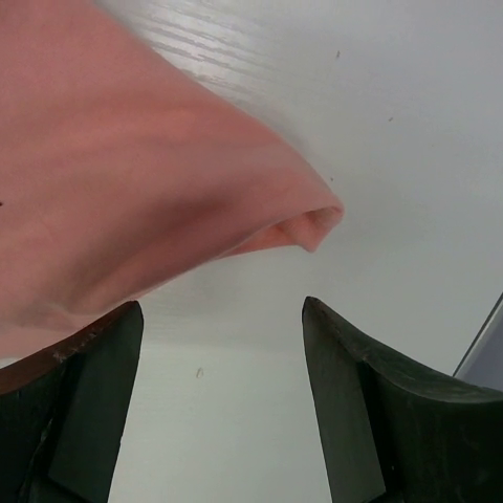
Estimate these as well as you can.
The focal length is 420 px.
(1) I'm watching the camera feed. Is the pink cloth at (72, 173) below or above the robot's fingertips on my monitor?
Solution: above
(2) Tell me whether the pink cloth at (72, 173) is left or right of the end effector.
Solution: left
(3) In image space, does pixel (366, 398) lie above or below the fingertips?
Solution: below
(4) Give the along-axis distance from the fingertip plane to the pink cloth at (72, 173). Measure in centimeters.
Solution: 5.1 cm
